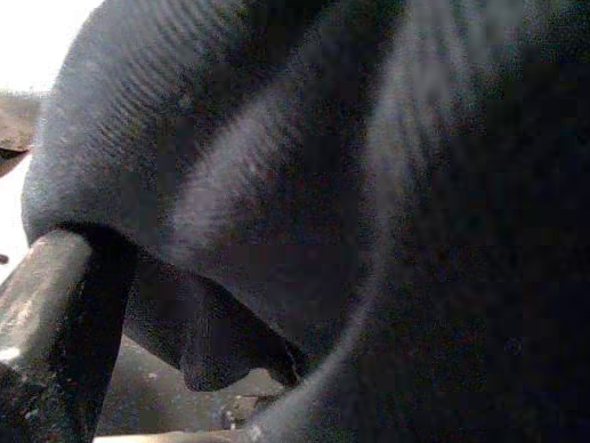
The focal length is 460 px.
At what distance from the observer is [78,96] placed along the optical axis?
63 mm

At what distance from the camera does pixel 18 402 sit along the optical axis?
0.172ft

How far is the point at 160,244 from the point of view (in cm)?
6.3

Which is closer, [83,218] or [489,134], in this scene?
[489,134]

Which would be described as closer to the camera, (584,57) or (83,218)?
(584,57)

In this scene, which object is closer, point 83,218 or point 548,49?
point 548,49

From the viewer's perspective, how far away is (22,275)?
6.2 centimetres

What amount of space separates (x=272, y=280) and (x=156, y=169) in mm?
23

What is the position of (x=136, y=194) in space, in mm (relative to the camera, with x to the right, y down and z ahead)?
(-23, -4, 65)

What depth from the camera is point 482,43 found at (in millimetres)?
46

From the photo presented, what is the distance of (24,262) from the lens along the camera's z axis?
6.5cm

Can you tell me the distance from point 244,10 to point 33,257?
0.151ft

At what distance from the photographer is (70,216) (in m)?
0.07

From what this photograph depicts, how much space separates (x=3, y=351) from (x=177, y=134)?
0.110 feet

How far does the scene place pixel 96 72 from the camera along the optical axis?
6.0 centimetres

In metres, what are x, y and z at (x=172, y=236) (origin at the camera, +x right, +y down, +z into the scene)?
(-0.017, 0.002, 0.062)

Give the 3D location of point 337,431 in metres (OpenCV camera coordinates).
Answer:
(0.006, 0.028, 0.063)

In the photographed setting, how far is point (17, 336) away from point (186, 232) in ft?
0.08

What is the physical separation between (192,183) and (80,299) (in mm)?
23

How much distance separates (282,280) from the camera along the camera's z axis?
0.210ft
